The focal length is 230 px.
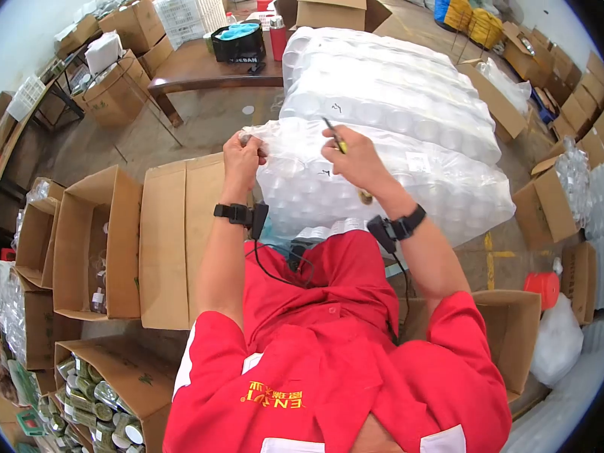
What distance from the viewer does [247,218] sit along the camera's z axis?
16.74 inches

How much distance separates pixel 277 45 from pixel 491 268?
1.725m

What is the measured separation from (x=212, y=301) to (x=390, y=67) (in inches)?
32.56

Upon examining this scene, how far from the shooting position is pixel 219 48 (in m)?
0.863

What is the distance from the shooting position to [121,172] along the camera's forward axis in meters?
0.706

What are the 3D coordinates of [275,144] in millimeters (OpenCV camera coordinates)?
(-55, -170, 463)

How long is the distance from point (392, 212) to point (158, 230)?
32.73 inches

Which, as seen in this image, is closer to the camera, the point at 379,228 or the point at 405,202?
the point at 405,202

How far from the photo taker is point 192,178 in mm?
868

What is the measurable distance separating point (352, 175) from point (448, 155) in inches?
12.62

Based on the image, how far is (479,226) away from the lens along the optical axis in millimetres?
586

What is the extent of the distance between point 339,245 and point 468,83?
797 mm

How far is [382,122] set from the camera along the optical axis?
1.895ft

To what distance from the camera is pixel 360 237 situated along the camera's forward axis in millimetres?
646

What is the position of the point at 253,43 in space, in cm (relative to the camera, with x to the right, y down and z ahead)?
(-22.1, -90.7, 86.6)

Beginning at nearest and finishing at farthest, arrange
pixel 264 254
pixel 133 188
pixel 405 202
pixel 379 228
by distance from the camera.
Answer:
pixel 405 202 → pixel 379 228 → pixel 264 254 → pixel 133 188

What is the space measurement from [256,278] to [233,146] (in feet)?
1.201

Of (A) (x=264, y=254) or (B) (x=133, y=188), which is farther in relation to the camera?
(B) (x=133, y=188)

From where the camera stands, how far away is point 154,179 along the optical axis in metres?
0.841

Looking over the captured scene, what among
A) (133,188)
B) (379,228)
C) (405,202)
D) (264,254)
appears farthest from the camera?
(133,188)

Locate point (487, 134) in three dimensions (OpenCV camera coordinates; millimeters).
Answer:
(585, -278, 505)

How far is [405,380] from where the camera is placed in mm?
202
